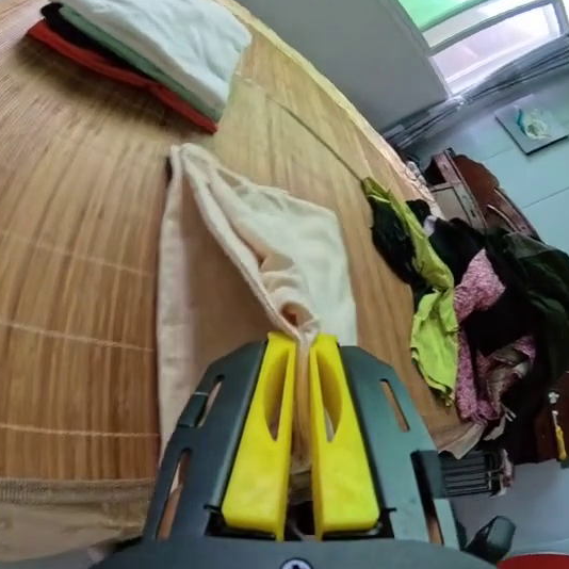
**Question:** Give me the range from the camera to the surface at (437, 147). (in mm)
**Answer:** Roughly 2411 millimeters from the viewpoint.

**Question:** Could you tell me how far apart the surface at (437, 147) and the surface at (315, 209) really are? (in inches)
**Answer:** I'd say 102.1 inches.

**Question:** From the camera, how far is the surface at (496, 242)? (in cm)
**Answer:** That's 90.0 centimeters.

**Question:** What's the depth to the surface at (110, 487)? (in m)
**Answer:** I'd say 0.149 meters.

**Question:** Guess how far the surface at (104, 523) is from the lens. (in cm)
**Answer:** Maybe 14.4 centimeters.

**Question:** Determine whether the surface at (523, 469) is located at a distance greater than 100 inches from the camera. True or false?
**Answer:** False.

